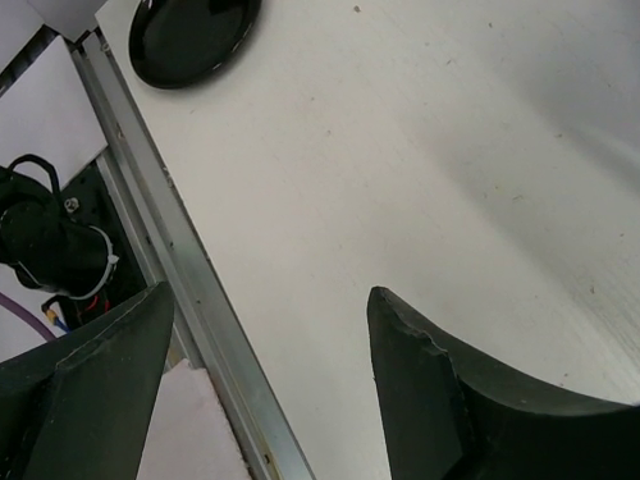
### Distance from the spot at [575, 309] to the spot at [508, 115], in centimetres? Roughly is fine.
13 cm

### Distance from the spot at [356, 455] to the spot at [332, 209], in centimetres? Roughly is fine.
16 cm

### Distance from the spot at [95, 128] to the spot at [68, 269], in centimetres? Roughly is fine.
18 cm

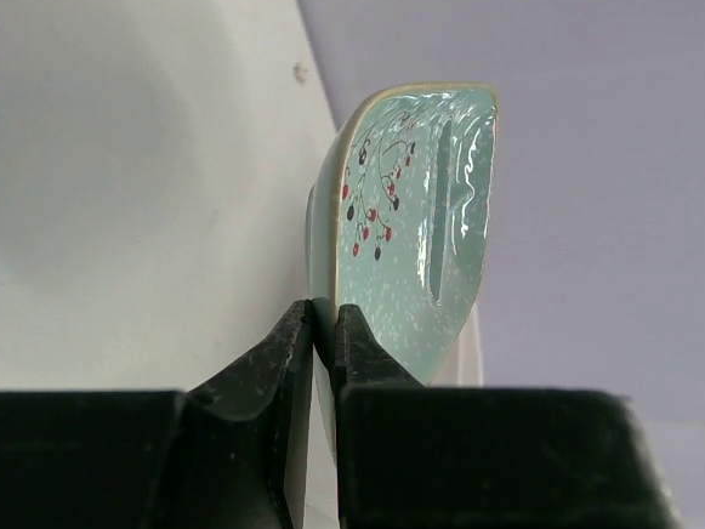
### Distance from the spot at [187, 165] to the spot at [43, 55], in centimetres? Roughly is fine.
12 cm

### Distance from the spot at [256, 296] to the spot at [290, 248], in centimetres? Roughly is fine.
8 cm

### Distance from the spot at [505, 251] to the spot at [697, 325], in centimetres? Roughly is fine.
34 cm

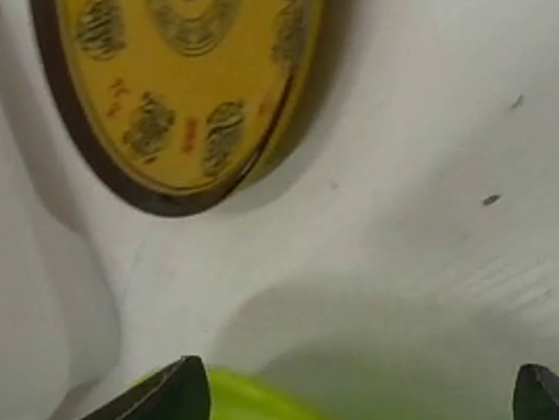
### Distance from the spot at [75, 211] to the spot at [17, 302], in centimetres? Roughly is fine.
5 cm

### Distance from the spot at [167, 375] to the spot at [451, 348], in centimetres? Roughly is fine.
8 cm

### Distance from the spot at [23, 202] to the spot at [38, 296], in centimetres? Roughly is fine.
4 cm

